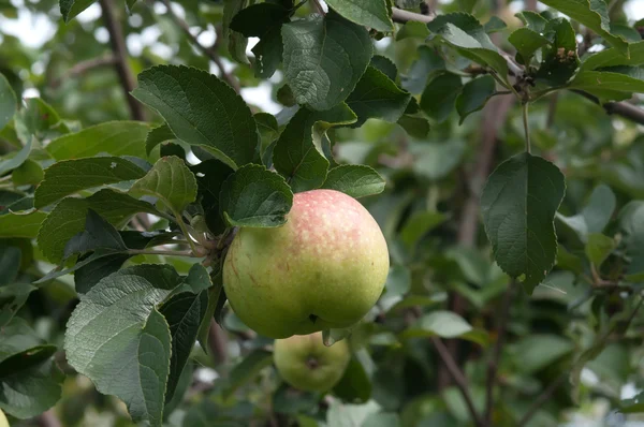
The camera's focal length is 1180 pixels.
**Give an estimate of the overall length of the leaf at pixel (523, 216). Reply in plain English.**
Measured end to end, the leaf at pixel (523, 216) is approximately 7 centimeters.

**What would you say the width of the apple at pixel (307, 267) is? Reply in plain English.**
Edge to edge, the apple at pixel (307, 267) spans 7 centimeters.

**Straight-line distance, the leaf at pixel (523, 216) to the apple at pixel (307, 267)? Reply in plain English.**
The vector from the leaf at pixel (523, 216) to the apple at pixel (307, 267) has a length of 13 centimeters.

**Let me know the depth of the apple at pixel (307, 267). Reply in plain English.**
From where the picture was taken, the apple at pixel (307, 267) is about 52 centimeters away.

